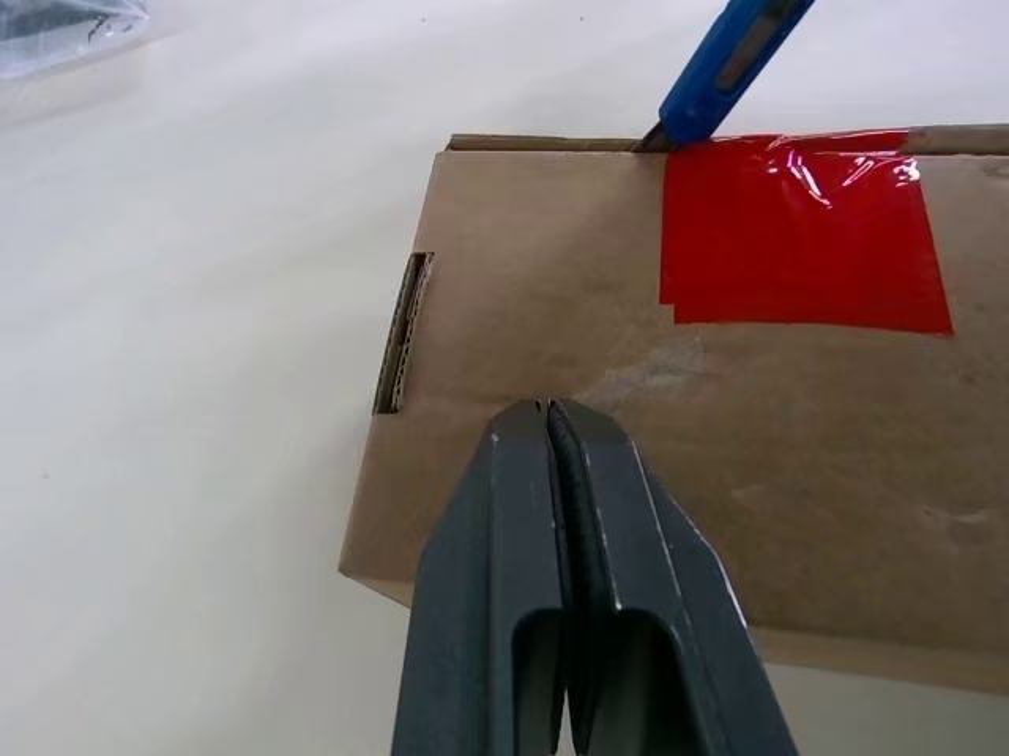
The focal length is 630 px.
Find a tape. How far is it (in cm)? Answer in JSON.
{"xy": [801, 235], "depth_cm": 11.2}
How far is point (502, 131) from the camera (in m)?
0.196
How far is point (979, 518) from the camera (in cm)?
8.6
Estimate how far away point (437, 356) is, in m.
0.113
